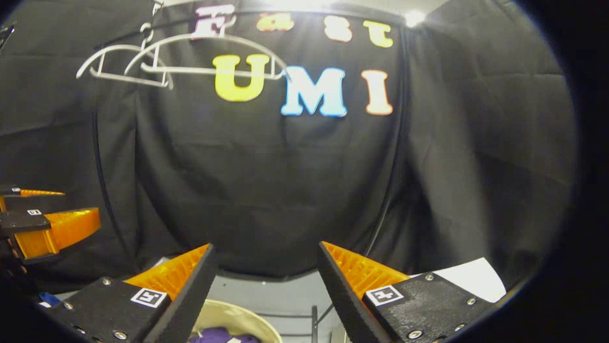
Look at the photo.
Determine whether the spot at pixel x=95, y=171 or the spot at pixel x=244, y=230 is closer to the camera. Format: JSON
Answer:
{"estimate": "spot at pixel x=95, y=171"}
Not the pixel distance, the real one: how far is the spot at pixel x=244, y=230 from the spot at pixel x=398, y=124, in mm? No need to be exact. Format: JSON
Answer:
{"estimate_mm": 1131}
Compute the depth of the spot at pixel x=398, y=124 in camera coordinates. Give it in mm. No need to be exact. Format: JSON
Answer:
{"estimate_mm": 1115}
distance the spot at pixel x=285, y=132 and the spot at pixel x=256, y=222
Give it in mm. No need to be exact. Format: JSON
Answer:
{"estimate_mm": 583}
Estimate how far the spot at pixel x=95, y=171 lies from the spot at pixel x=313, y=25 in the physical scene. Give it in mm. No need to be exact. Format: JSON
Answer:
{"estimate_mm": 1523}
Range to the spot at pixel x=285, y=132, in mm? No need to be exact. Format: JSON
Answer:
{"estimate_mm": 1051}
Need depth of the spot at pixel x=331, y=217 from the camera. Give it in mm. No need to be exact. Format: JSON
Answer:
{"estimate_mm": 1187}
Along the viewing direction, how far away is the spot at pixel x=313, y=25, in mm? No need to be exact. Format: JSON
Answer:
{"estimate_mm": 956}
